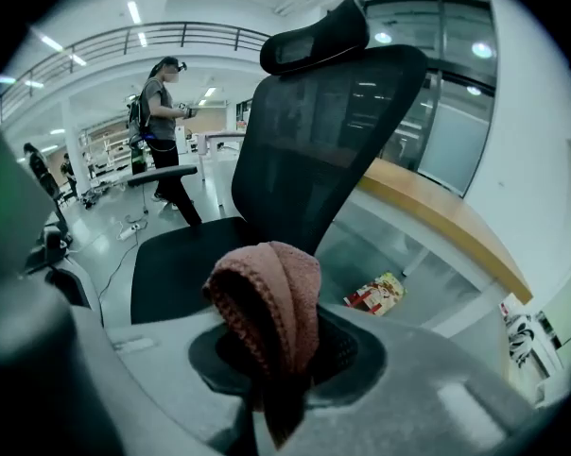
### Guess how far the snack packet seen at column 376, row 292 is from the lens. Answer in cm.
68.7 cm

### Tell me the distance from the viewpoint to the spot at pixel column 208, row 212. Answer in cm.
140.3 cm

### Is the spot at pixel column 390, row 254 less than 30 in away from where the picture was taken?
no

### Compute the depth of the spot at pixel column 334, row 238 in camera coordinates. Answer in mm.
1268 mm

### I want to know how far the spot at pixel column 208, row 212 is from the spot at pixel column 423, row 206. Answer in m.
1.602 m

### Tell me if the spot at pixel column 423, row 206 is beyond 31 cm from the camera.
no

